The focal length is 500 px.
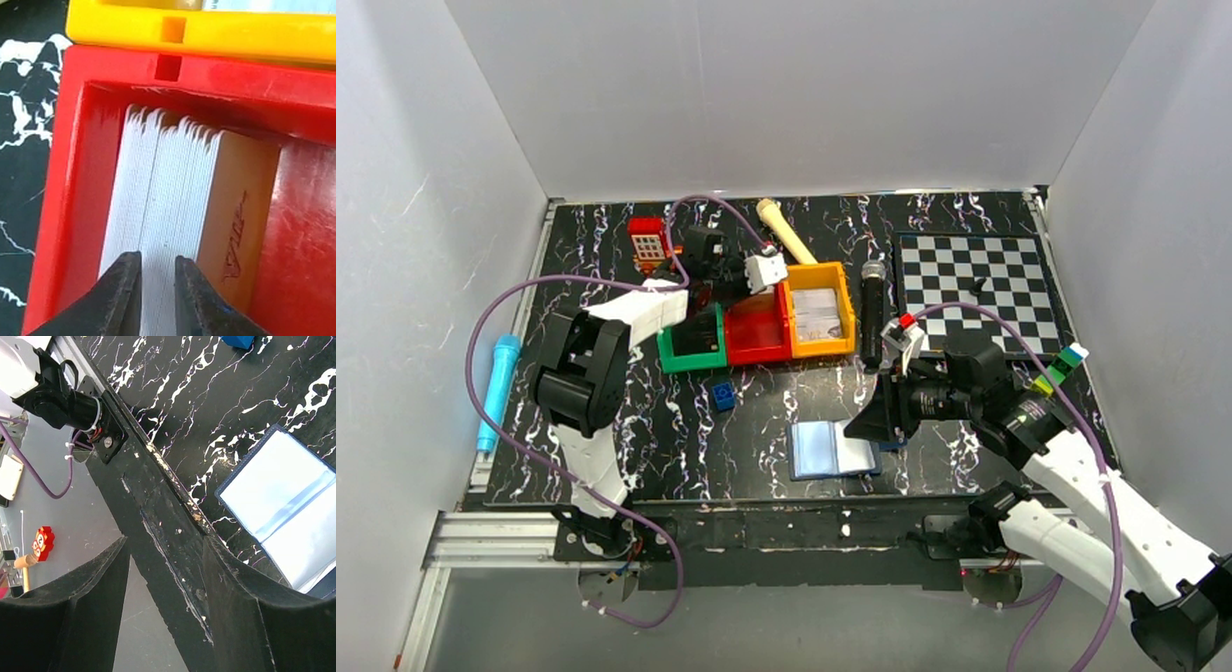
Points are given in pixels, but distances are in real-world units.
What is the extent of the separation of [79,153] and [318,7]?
0.096m

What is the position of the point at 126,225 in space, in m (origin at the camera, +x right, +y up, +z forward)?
(-0.014, -0.019, 0.167)

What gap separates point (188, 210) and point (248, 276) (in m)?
0.051

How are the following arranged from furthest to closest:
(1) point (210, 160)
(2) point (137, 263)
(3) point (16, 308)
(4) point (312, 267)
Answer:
(3) point (16, 308) > (4) point (312, 267) > (1) point (210, 160) > (2) point (137, 263)

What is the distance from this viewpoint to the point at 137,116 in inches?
6.68

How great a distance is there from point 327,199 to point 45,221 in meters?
0.105

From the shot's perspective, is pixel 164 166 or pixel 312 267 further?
pixel 312 267

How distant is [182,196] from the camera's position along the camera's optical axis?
16.0cm

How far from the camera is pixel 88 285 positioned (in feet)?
0.552

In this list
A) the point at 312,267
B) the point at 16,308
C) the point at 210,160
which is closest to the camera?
the point at 210,160

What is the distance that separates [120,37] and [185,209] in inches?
2.18

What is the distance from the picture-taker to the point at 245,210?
0.590 feet

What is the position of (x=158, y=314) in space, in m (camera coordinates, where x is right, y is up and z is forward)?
(-0.003, -0.048, 0.159)

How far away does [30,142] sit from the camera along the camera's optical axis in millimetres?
252

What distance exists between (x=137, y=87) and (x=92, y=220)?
0.154ft

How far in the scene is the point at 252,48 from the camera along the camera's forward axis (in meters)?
0.129

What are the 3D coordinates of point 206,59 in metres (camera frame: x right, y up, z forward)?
(0.010, 0.029, 0.136)

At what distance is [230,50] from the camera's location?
5.19 inches

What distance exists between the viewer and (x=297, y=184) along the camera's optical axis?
0.195m

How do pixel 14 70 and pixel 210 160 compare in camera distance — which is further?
pixel 14 70

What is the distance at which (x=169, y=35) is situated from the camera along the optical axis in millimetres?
142

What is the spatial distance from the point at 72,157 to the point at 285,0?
0.311ft

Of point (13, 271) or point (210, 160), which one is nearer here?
point (210, 160)
